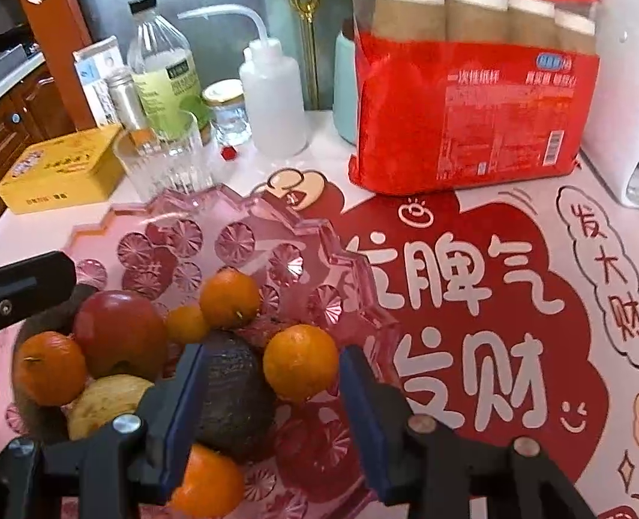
In camera coordinates, point column 457, row 202 has a depth of 34 centimetres.
The camera's distance to point column 586, row 201 comes out to 34 centimetres.
The distance from point column 8, row 439 to point column 96, row 177 is 29 centimetres.
Looking through the camera, point column 260, row 149 is about 39 centimetres away.
